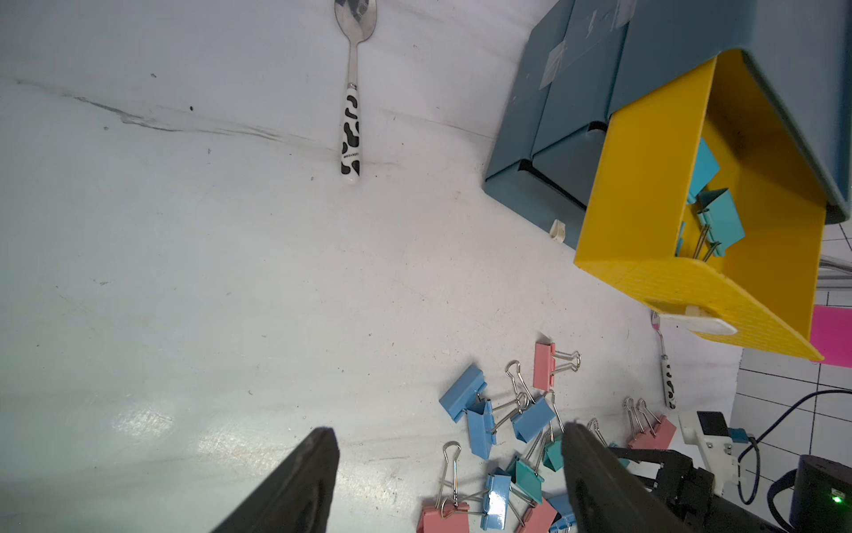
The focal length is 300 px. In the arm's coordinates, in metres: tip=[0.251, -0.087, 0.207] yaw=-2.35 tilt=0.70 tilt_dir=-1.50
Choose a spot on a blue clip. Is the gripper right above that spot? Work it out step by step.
Blue clip: at (468, 385)
Where the gripper would land: (333, 337)
Offset right in the image ≈ 0.130 m
Offset up in the image ≈ -0.055 m
Image right, in the arm's axes = (cos(yaw), sin(yaw)) = (cos(-2.35), sin(-2.35)) = (-0.703, -0.711)
Image up, in the arm's axes = (-sin(yaw), cos(yaw)) = (0.711, -0.703)
Move = offset right × image right + offset up × image up = 0.130 × (-0.703, -0.711) + (-0.055) × (0.711, -0.703) = (-0.130, -0.054) m
New position = tip + move = (0.251, -0.087) + (-0.130, -0.054) = (0.121, -0.141) m
Distance to move = √((-0.130)² + (-0.054)²) = 0.141 m
Lined up (within 0.02 m)? 0.141 ≥ 0.02, so no
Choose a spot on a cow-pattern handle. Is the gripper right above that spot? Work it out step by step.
Cow-pattern handle: at (350, 158)
Where the gripper would land: (333, 337)
Offset right in the image ≈ 0.010 m
Offset up in the image ≈ 0.146 m
Image right, in the arm's axes = (cos(yaw), sin(yaw)) = (cos(-2.35), sin(-2.35)) = (-0.703, -0.711)
Image up, in the arm's axes = (-sin(yaw), cos(yaw)) = (0.711, -0.703)
Move = offset right × image right + offset up × image up = 0.010 × (-0.703, -0.711) + 0.146 × (0.711, -0.703) = (0.097, -0.110) m
New position = tip + move = (0.251, -0.087) + (0.097, -0.110) = (0.348, -0.197) m
Distance to move = √(0.097² + (-0.110)²) = 0.147 m
Lined up (within 0.02 m)? 0.147 ≥ 0.02, so no
